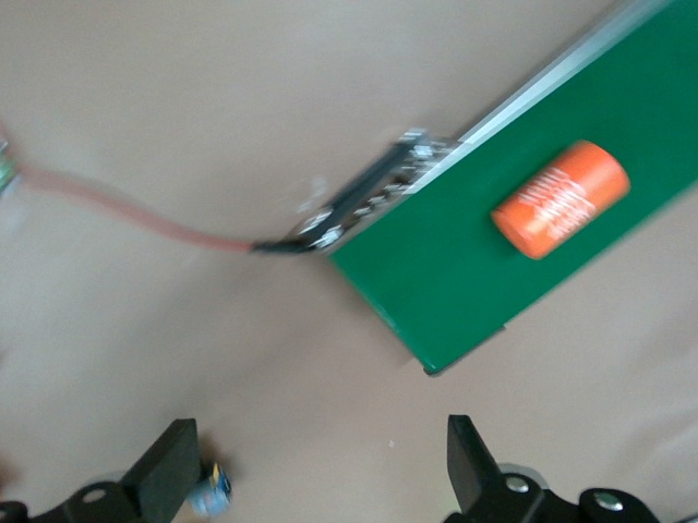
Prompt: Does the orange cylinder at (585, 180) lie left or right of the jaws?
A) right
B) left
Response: A)

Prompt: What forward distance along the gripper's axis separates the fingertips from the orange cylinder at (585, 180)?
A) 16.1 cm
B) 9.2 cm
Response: A)

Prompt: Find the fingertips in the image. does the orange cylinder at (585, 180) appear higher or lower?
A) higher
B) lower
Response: A)

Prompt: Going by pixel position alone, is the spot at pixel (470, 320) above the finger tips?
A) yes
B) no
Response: A)

